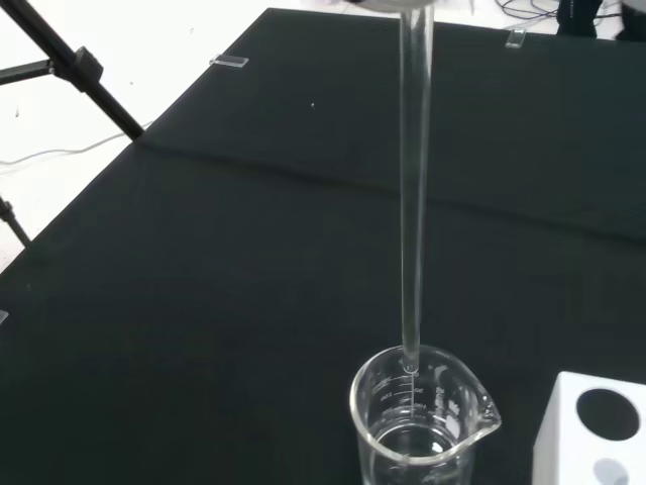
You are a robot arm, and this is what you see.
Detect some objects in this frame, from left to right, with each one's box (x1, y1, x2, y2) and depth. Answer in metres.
1. black tripod: [0, 0, 143, 247], 0.659 m
2. clear plastic clip: [209, 55, 248, 69], 0.784 m
3. clear glass beaker: [350, 346, 501, 485], 0.385 m
4. clear plastic clip: [506, 29, 526, 48], 0.764 m
5. white block with holes: [532, 372, 646, 485], 0.311 m

